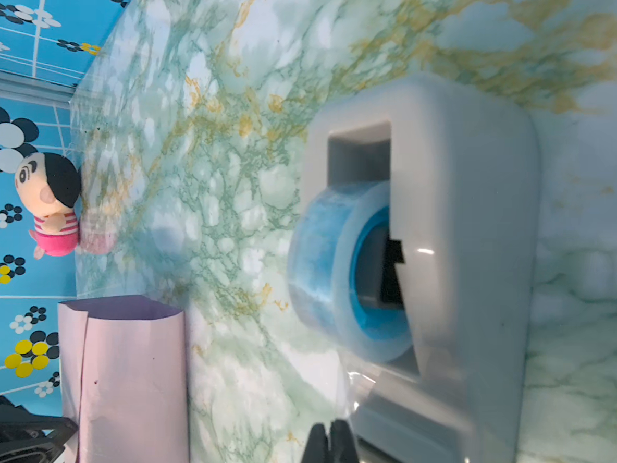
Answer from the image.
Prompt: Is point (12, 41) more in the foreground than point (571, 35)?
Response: no

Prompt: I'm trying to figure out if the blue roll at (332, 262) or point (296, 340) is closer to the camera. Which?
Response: the blue roll at (332, 262)

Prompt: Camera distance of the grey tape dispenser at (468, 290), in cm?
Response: 8.3 cm from the camera.

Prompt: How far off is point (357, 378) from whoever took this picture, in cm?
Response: The camera is 11.7 cm from point (357, 378).

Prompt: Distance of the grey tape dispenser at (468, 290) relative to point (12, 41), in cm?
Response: ~78.3 cm

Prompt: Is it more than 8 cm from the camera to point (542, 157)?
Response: yes

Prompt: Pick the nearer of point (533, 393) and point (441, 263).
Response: It looks like point (441, 263) is nearer.

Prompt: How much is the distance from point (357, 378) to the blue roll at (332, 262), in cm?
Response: 5.4 cm

